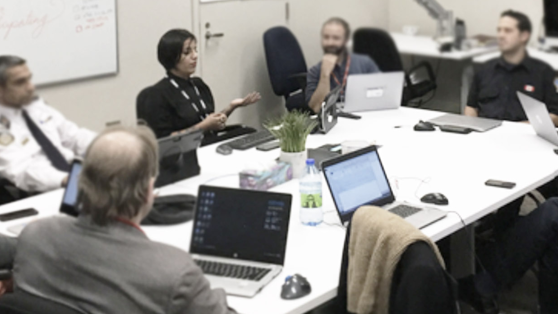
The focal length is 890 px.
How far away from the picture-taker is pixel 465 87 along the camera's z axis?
502 centimetres

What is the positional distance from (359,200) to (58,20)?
1.14 metres

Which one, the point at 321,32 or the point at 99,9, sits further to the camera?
the point at 321,32

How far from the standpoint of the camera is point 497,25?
5.69 m

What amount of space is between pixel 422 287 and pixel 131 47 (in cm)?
139

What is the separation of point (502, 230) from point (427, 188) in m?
0.61

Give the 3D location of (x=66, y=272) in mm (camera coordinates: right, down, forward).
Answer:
(-494, 269, 2096)

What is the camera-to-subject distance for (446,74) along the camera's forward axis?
5.34 m

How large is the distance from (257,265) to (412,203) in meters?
0.80

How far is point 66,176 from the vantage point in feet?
8.56

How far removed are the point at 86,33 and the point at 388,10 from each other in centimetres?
219

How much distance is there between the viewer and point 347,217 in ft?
9.61

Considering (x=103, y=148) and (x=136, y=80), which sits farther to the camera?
(x=136, y=80)

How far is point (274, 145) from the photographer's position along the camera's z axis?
3644mm

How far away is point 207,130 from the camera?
3.26m

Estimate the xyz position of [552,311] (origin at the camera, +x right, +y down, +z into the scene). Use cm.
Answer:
(100, 56, 323)

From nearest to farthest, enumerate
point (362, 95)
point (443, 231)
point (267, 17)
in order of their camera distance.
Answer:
point (443, 231)
point (267, 17)
point (362, 95)

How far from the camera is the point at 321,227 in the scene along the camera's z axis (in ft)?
9.61

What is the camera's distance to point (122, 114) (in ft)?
9.55

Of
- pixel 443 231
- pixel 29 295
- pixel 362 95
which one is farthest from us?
pixel 362 95

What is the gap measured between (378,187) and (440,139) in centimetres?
105

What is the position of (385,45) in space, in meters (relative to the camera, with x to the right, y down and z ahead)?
(0.56, -0.59, 4.70)
